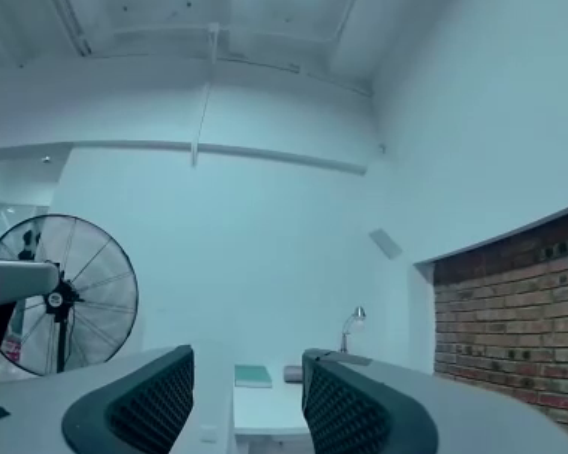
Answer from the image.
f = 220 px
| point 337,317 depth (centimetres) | 123.7 |
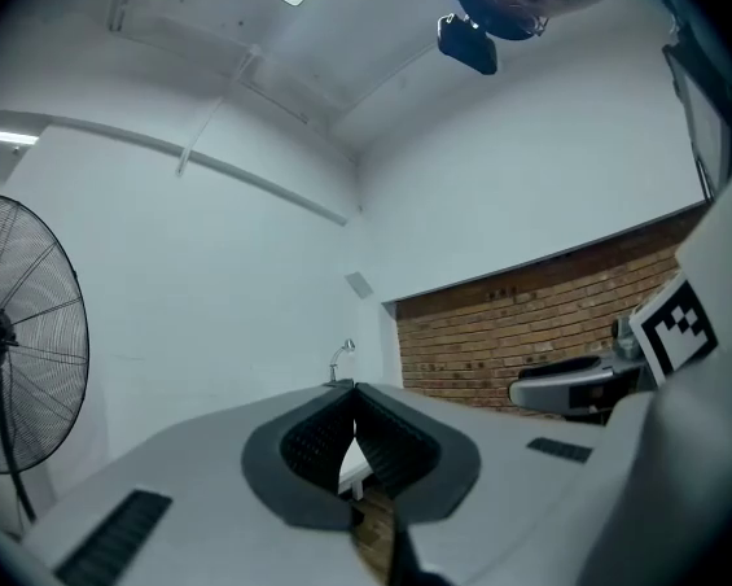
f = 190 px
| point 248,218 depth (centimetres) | 93.9 |
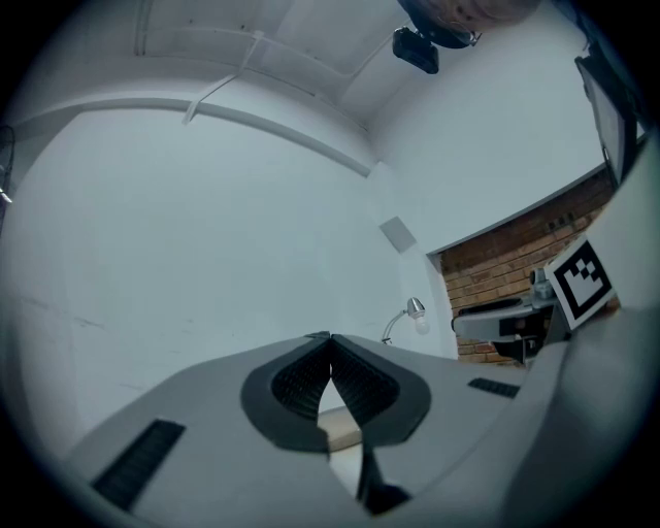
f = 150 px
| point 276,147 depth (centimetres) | 68.9 |
